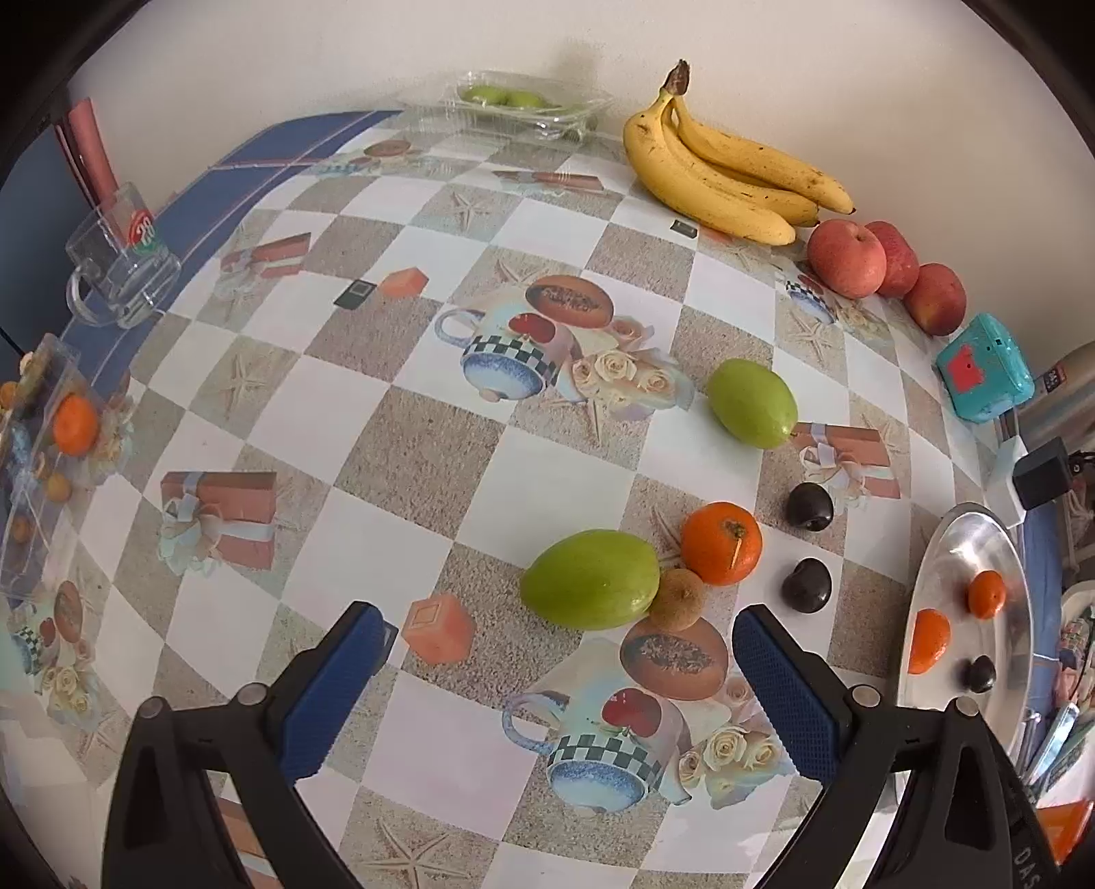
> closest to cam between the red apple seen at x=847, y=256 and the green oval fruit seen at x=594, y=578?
green oval fruit
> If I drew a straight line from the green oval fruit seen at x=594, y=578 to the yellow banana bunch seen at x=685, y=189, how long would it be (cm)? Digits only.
30.0
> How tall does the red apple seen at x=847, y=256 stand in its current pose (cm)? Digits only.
5.7
